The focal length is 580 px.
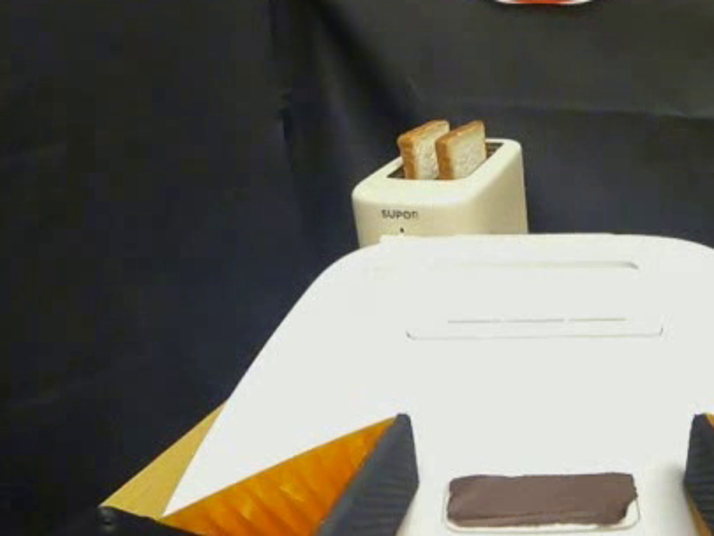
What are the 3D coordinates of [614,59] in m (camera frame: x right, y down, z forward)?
(0.298, -0.287, 0.579)

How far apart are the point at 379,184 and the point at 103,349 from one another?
0.50 metres

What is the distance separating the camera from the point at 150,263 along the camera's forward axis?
750mm

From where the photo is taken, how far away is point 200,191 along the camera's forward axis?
769 mm

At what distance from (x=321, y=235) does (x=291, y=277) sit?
0.296ft

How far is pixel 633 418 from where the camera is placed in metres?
0.17

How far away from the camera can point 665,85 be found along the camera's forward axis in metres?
0.56

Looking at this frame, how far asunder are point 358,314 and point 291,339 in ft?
0.12

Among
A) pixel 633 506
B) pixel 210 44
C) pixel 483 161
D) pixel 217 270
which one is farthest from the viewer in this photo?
pixel 217 270

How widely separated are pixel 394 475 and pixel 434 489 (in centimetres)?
2.8

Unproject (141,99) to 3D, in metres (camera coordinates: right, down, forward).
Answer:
(-0.300, -0.226, 0.677)

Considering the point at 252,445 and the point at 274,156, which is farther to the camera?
the point at 274,156

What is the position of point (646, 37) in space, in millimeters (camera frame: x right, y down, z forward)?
(328, -313, 548)

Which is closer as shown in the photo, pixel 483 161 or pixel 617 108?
pixel 483 161

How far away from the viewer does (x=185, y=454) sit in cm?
40.0

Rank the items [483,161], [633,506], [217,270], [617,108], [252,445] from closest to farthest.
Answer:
[633,506]
[252,445]
[483,161]
[617,108]
[217,270]

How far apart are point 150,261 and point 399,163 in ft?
1.35

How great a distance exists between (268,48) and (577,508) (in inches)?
30.88

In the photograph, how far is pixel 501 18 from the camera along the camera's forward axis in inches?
24.78

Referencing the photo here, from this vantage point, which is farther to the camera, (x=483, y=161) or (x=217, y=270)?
(x=217, y=270)

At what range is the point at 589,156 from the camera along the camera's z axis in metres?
0.64

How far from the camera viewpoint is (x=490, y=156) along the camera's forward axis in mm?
552

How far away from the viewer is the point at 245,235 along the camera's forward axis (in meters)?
0.83
